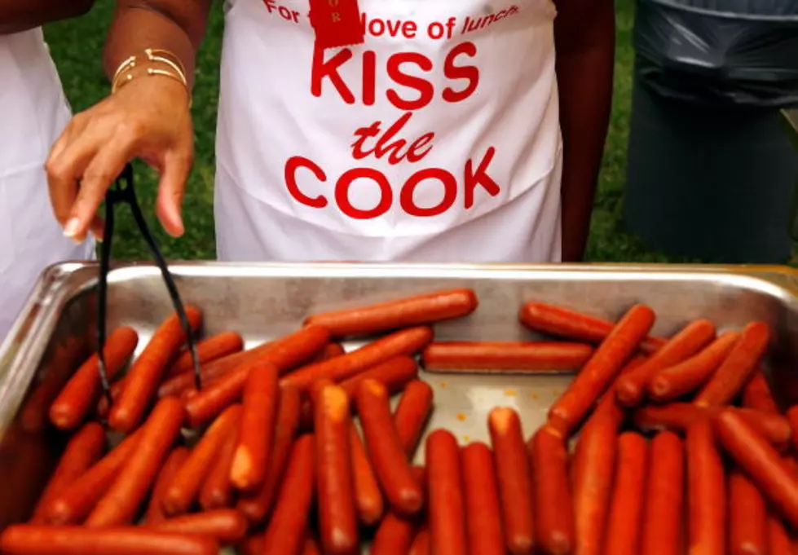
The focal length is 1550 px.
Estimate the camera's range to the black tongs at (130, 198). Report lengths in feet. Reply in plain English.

Seen from the camera, the black tongs at (130, 198) lies at a depth of 3.9 feet.

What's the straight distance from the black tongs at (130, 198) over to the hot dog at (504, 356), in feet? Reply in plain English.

The black tongs at (130, 198) and the hot dog at (504, 356) are 1.2 feet apart.

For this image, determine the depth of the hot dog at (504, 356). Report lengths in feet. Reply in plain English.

The depth of the hot dog at (504, 356) is 4.4 feet.

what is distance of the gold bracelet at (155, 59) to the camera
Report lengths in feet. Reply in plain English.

From where the picture was taken, the gold bracelet at (155, 59) is about 4.3 feet away.

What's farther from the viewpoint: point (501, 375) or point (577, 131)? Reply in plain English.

From the camera's viewpoint, the farther of point (501, 375) and point (577, 131) is point (577, 131).

